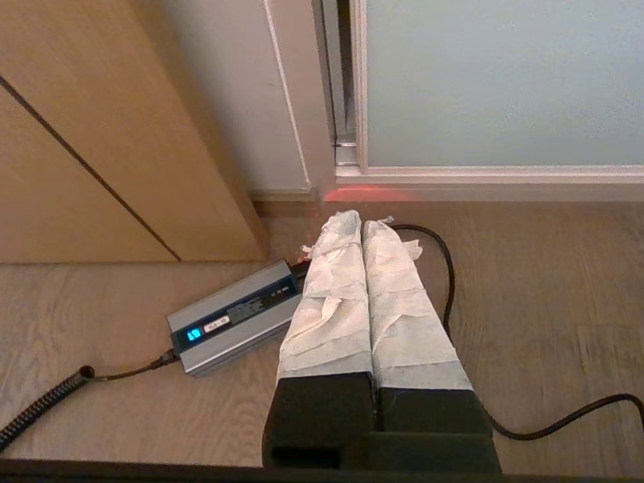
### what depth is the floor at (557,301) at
It's 73.0 cm away.

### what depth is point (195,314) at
It's 71.7 cm away.

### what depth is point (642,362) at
It's 67.9 cm away.

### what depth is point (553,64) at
It's 56.4 cm away.

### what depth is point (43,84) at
It's 40.8 cm away.

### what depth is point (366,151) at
It's 75.6 cm away.

